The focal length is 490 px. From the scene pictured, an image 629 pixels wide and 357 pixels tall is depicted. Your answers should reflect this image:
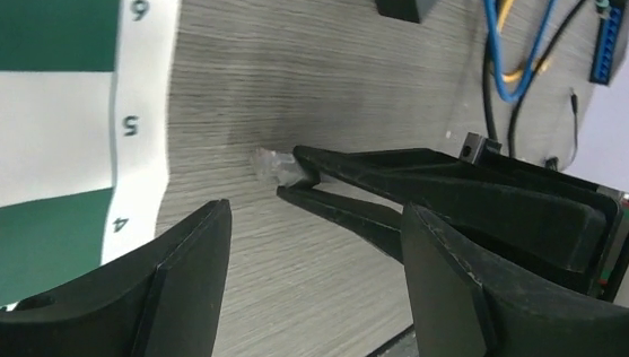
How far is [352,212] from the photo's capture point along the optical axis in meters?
0.203

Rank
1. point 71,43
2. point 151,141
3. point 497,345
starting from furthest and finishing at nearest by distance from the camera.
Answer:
1. point 151,141
2. point 71,43
3. point 497,345

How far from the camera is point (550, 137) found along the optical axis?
63.3 centimetres

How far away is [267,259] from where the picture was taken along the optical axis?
0.250 m

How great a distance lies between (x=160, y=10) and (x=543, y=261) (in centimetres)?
15.3

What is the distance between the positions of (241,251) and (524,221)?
0.125m

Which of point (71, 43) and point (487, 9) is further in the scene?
point (487, 9)

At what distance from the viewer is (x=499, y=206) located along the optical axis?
180 millimetres

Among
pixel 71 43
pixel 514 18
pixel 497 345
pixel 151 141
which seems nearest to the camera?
pixel 497 345

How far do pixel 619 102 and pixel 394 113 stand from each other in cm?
64.8

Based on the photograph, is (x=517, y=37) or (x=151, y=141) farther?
(x=517, y=37)

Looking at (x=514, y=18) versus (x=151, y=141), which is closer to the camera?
(x=151, y=141)

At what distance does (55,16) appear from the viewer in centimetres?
13.0

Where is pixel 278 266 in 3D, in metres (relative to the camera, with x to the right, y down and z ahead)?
(-0.019, 0.046, 0.261)

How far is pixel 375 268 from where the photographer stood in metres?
0.356

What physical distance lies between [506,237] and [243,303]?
5.27 inches

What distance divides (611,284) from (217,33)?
16.6 cm

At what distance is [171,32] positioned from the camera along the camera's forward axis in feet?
0.520

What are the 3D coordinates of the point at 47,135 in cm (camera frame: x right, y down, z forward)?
(-7.7, -1.3, 14.1)

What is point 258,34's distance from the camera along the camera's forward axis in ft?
0.619

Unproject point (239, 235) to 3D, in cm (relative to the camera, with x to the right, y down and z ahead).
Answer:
(-3.4, 2.6, 22.6)

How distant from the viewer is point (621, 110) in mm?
761

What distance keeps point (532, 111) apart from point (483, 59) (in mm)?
214
